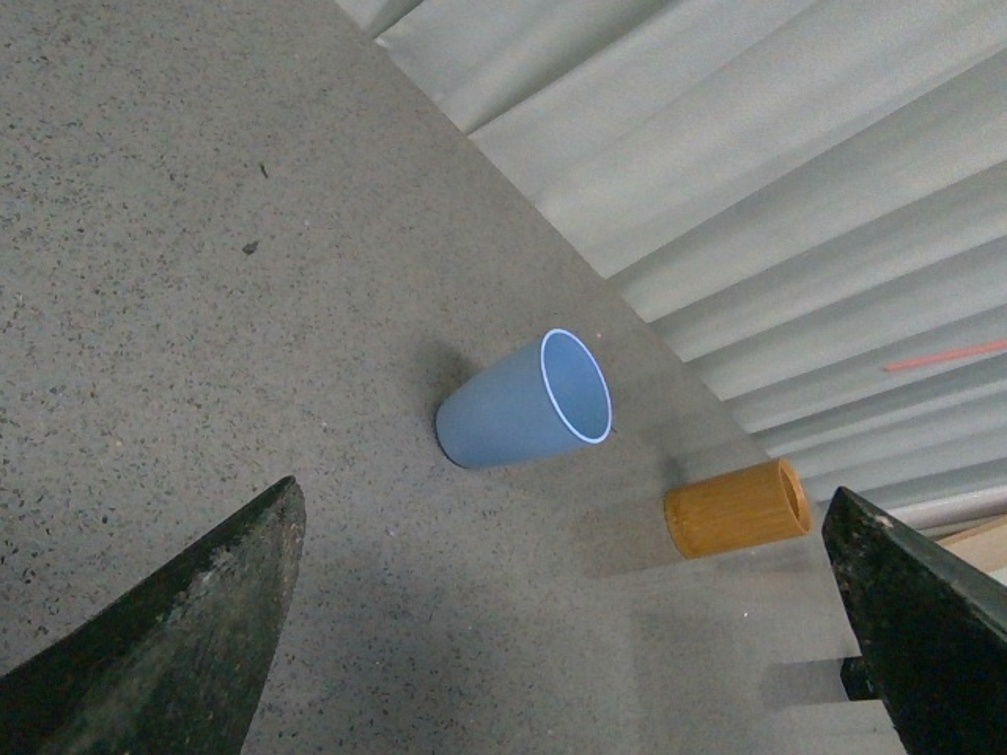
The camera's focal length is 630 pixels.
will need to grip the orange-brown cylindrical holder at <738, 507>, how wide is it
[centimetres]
Approx. 7.6 centimetres
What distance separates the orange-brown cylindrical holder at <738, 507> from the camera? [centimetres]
Approx. 62.8 centimetres
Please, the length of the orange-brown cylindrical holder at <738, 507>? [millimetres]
Approx. 144 millimetres
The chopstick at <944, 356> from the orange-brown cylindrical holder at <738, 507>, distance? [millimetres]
Approx. 472 millimetres
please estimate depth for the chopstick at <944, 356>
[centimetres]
Approx. 86.1 centimetres
